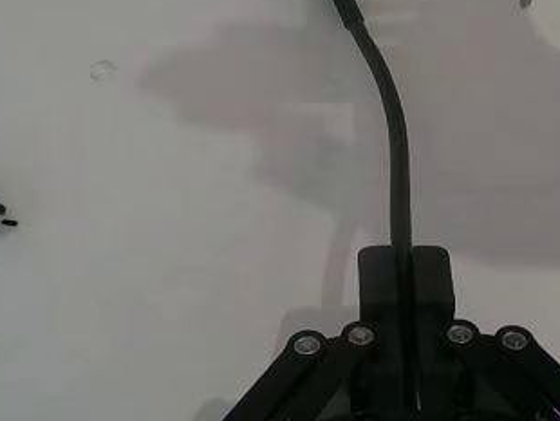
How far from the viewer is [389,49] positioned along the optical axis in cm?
22.7

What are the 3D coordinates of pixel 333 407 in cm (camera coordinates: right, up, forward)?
(1.0, -3.7, 13.5)

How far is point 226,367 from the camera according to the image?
0.561 feet

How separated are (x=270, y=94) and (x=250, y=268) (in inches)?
2.32

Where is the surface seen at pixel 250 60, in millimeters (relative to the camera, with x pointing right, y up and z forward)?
(-9, 47, 224)

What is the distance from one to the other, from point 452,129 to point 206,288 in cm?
8.7

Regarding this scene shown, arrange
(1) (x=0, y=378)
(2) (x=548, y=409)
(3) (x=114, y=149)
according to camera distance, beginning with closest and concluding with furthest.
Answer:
(2) (x=548, y=409) → (1) (x=0, y=378) → (3) (x=114, y=149)

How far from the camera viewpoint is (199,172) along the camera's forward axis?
0.201 metres

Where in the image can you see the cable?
[392, 127]

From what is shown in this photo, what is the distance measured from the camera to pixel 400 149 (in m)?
0.200

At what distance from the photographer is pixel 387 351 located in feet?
0.483

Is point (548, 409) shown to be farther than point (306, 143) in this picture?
No

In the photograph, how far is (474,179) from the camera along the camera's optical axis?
20.0 cm

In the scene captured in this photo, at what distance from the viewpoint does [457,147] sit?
20.7 cm

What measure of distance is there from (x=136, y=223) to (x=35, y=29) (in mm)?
79

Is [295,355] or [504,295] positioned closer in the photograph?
[295,355]

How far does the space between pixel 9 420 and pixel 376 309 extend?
0.270 ft

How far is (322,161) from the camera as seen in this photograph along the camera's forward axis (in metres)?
0.204
